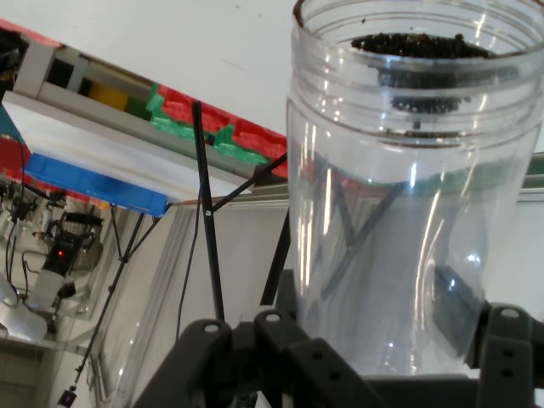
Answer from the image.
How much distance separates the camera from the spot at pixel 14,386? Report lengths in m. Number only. 4.920
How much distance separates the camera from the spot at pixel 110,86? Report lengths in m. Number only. 2.745
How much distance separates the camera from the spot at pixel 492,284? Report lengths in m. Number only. 0.809
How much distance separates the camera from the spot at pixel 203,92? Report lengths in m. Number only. 0.655
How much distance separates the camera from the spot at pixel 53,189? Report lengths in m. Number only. 2.791
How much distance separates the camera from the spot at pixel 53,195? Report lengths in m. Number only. 2.848
